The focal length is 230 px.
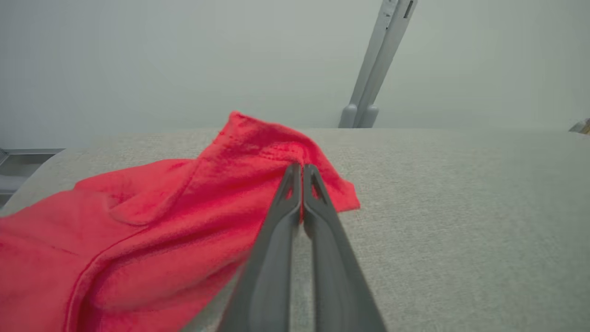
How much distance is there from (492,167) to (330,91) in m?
0.38

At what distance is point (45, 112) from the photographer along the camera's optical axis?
1.728ft

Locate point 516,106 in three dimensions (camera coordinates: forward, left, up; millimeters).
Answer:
(687, -712, 167)

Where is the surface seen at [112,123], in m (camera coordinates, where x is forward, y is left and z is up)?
(0.574, 0.480, 0.092)

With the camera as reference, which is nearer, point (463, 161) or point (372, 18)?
point (463, 161)

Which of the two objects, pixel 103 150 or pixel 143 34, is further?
pixel 143 34

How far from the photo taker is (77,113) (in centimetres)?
54.1

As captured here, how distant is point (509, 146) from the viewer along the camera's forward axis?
1.287ft

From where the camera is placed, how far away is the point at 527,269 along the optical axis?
8.33 inches

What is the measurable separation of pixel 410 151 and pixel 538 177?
0.678ft

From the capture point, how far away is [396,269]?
199 millimetres

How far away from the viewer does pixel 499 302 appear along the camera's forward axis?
18.7 centimetres

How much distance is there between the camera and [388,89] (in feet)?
1.96

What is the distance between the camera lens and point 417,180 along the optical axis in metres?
0.28

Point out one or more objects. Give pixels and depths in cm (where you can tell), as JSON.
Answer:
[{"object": "counter", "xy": [460, 207], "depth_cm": 26.0}, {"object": "red garment", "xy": [138, 222]}]

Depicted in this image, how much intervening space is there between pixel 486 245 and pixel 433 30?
1.591 feet

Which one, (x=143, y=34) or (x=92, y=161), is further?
(x=143, y=34)

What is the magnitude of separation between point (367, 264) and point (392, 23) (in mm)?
504
